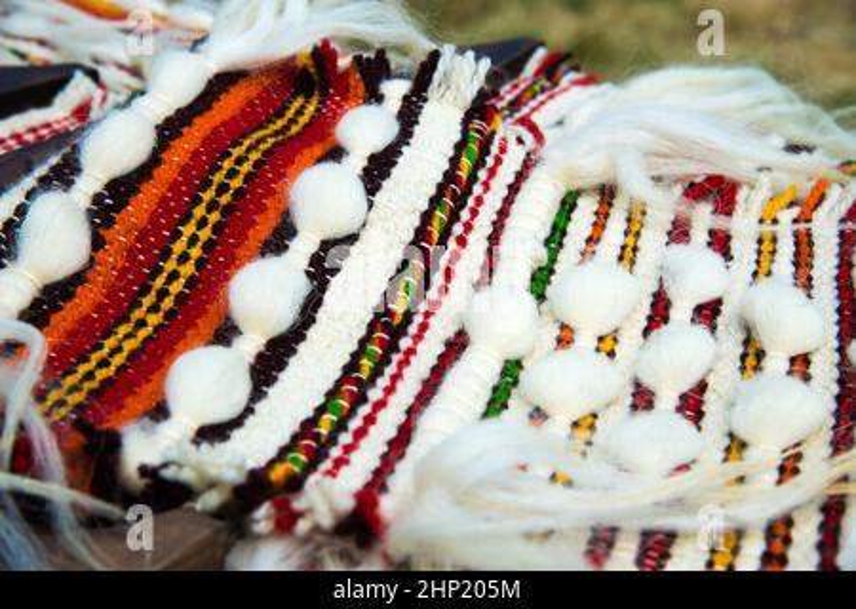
the white pom-pom seen at [571, 383] span	3.3 cm
depth to the white pom-pom seen at [571, 383]	54.3 cm
